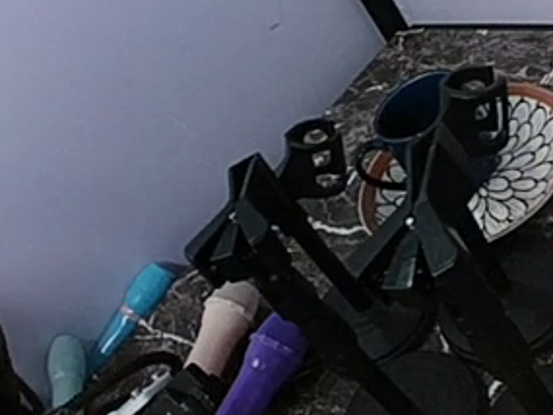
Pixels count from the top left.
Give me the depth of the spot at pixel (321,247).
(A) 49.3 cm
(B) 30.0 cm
(A)
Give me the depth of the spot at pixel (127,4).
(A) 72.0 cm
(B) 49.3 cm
(A)
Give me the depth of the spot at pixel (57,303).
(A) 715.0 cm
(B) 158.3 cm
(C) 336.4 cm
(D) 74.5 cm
(D)
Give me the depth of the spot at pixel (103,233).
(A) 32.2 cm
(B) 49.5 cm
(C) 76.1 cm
(C)
